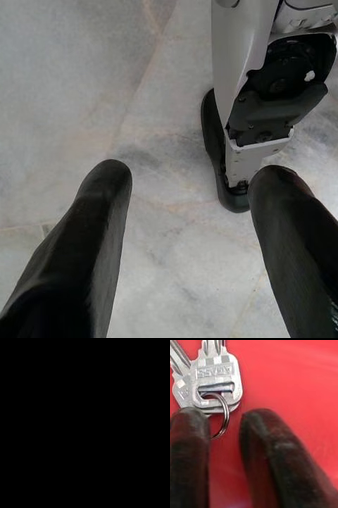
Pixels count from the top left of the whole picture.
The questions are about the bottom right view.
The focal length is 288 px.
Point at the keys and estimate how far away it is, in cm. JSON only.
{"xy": [204, 371], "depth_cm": 11.5}
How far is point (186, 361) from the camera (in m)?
0.12
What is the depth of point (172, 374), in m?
0.12
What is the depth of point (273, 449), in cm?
6.8
